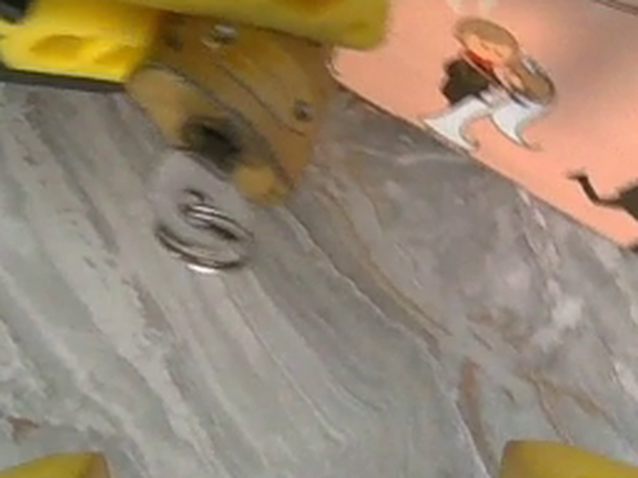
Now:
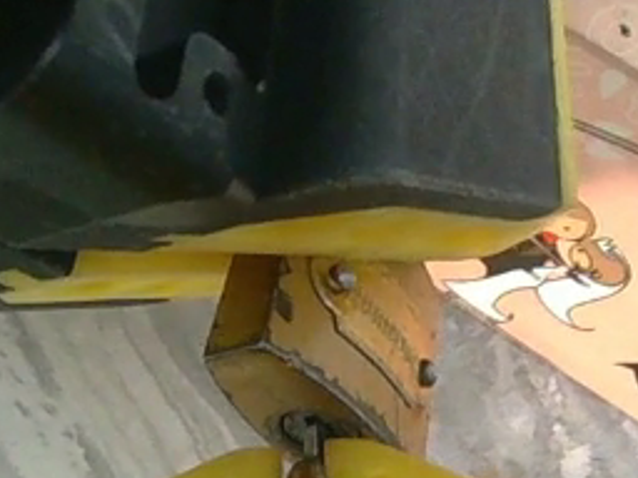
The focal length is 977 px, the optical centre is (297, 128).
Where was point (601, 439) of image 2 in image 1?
[594, 293]
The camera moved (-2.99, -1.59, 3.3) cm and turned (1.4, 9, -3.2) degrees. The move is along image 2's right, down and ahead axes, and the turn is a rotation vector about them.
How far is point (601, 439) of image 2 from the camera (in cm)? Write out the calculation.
Match in image 1: (594, 293)
Lens distortion: small
Without the rotation = (594, 293) rotated by (-1.4, -9, 3.2) degrees = (424, 323)
Parallax in x = 424 - 601 = -177 px
Pixels from centre = 424 - 297 = 127 px
Depth = (focal length × move right - pixels from centre × move ahead) / parallax = (977 × (-2.99) - 127 × 3.3) / (-177) = (-2921.23 - 419.1) / (-177) = -3340.33 / (-177) = 18.9 cm
